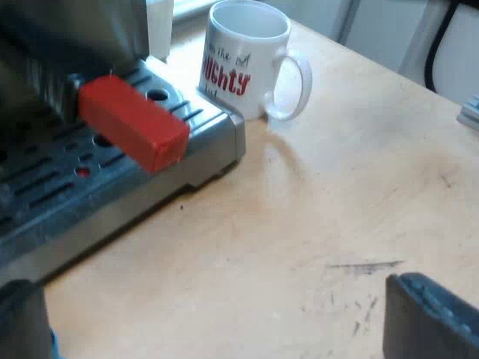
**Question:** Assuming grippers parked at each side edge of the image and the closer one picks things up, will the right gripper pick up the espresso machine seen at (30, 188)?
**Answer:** no

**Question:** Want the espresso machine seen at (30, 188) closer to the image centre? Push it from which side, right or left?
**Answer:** left

